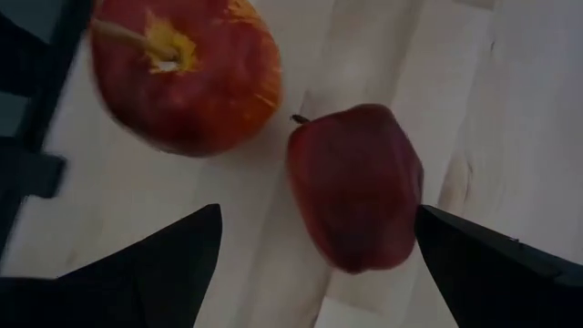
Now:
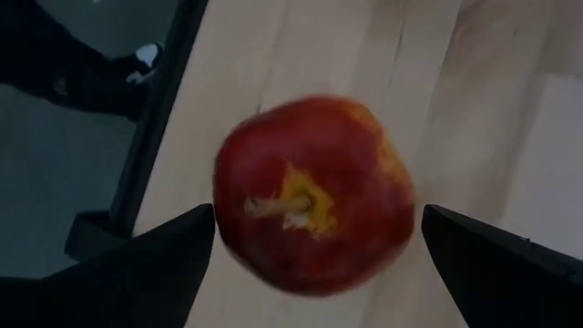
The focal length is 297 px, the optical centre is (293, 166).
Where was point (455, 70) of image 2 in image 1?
out of view
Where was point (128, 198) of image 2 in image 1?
[37, 116]
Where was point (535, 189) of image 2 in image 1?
[412, 94]
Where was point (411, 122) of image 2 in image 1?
[309, 38]
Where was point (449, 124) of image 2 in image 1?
[342, 40]
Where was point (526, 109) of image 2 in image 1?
[405, 27]
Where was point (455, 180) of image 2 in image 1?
[347, 89]
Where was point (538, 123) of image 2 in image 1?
[415, 39]
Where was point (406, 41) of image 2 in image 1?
out of view
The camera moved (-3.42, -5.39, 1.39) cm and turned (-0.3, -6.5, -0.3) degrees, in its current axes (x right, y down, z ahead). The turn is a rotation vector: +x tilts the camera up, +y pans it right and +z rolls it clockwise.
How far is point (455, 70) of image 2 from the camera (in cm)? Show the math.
Same point in image 1: out of view, so can't triangulate
Depth by eye ~ 16.0 cm
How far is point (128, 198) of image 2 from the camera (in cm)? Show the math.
Same point in image 1: (37, 116)
Lens distortion: small
Without the rotation = (37, 116) rotated by (0.3, 6.5, 0.3) degrees = (91, 117)
Disparity in y = 117 - 198 = -81 px
Pixels from centre = 117 - 166 = -49 px
Depth = (focal length * move down - pixels from centre * move ahead) / disparity = (297 * (-5.39) - (-49) * 1.39) / (-81) = (-1600.83 - (-68.11)) / (-81) = -1532.72 / (-81) = 18.9 cm
